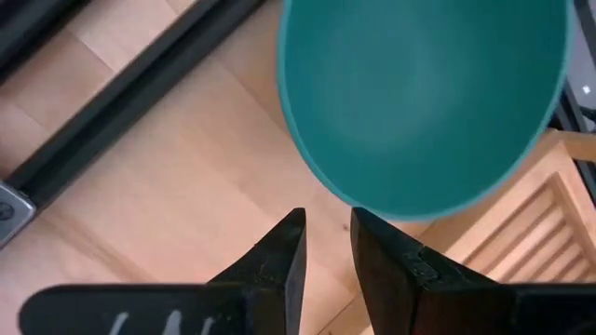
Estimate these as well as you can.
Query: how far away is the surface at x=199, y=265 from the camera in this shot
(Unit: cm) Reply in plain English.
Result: The estimated depth of the surface at x=199, y=265 from the camera is 20.9 cm.
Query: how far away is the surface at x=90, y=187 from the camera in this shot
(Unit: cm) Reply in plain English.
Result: The estimated depth of the surface at x=90, y=187 from the camera is 17.8 cm.
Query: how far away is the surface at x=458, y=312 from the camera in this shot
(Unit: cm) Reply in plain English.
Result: The estimated depth of the surface at x=458, y=312 from the camera is 4.5 cm.
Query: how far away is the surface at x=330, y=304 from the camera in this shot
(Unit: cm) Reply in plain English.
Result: The estimated depth of the surface at x=330, y=304 from the camera is 24.6 cm.
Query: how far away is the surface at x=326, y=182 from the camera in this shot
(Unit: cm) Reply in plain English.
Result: The estimated depth of the surface at x=326, y=182 from the camera is 13.9 cm.
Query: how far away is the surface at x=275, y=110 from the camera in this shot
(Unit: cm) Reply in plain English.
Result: The estimated depth of the surface at x=275, y=110 from the camera is 19.3 cm.
